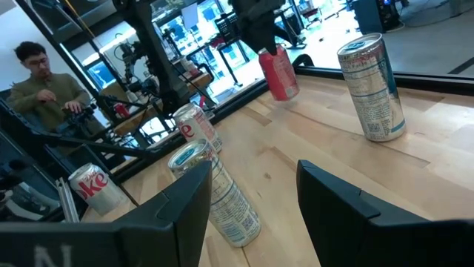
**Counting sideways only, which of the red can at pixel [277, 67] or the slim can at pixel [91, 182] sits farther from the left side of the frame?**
The red can

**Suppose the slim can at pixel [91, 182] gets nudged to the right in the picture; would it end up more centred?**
Yes

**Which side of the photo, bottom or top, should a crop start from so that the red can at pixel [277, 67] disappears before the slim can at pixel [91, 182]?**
Top

